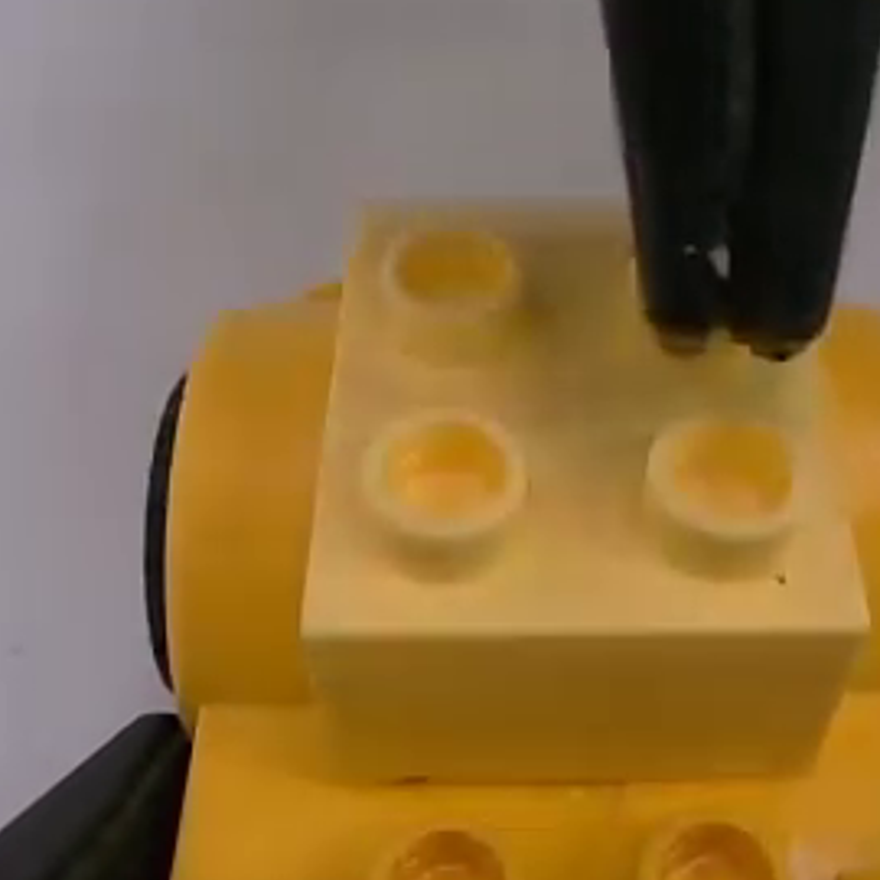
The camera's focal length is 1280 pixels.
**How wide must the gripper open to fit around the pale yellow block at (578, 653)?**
Approximately 1.2 inches.

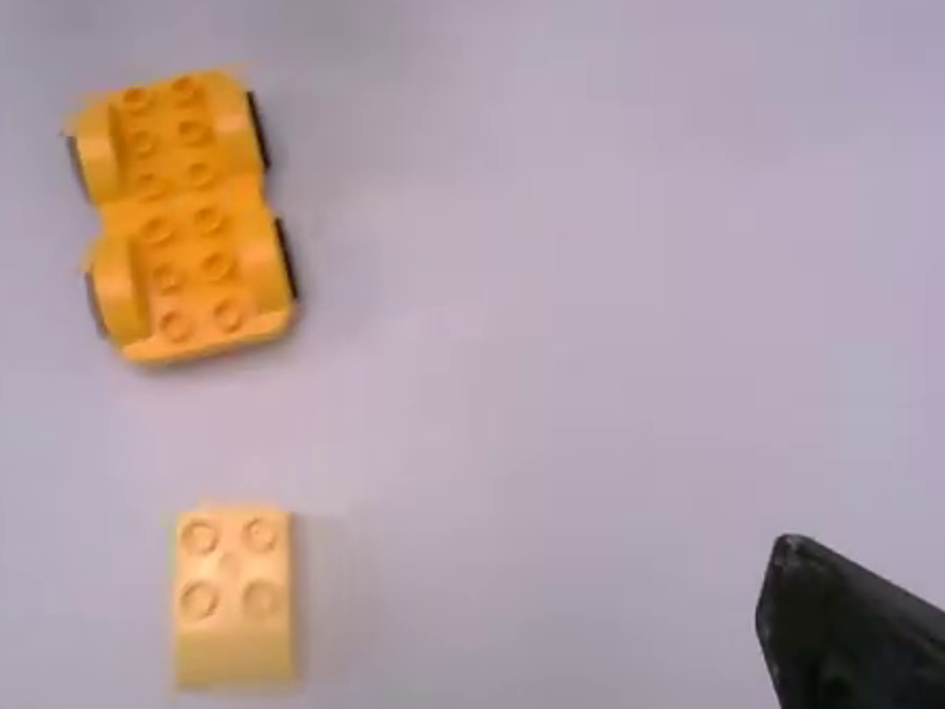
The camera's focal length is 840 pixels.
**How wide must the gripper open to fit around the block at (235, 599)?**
Approximately 1.3 inches.

